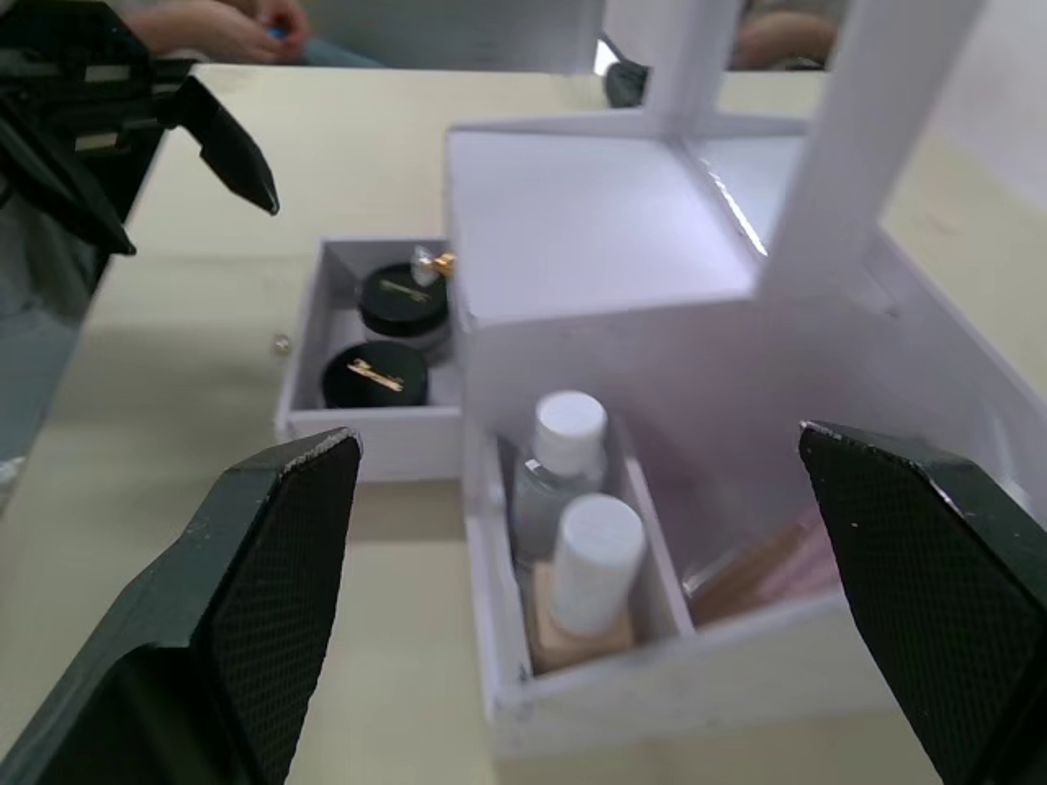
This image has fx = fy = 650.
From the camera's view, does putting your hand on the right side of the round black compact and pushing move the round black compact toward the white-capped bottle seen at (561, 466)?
no
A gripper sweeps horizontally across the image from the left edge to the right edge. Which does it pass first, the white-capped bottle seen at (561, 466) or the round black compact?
the round black compact
